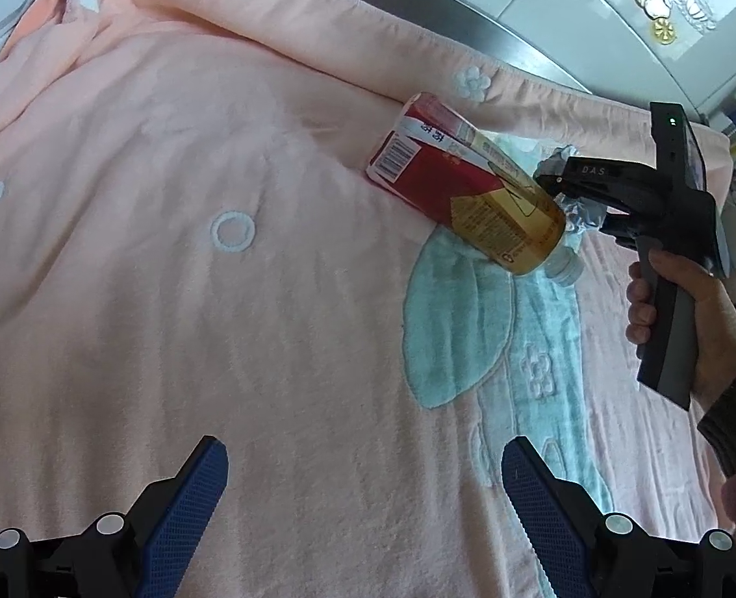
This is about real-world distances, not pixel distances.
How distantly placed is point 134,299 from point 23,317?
57 millimetres

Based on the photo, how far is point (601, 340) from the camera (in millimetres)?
332

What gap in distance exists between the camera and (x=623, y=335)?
36.2 centimetres

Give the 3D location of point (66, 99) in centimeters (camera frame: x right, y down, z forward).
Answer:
(-19.6, -13.8, 18.3)

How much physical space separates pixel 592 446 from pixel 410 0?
0.429m

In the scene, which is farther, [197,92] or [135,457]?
[197,92]

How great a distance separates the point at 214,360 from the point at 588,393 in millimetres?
282

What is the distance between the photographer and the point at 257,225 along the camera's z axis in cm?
21.3

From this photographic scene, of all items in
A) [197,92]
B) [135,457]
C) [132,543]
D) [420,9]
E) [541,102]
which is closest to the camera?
[132,543]

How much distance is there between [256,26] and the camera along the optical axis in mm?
275

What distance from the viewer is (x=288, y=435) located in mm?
167

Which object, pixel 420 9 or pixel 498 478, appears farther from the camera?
pixel 420 9

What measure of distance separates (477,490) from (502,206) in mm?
176

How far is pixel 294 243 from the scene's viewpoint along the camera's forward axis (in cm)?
21.9

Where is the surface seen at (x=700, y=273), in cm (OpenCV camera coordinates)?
(20.9, -2.2, 18.8)

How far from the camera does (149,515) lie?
0.227 feet

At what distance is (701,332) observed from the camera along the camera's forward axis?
180mm

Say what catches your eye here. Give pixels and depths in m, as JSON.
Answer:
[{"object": "red carton", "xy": [427, 169], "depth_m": 0.243}, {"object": "pink towel", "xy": [115, 318], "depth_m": 0.152}]
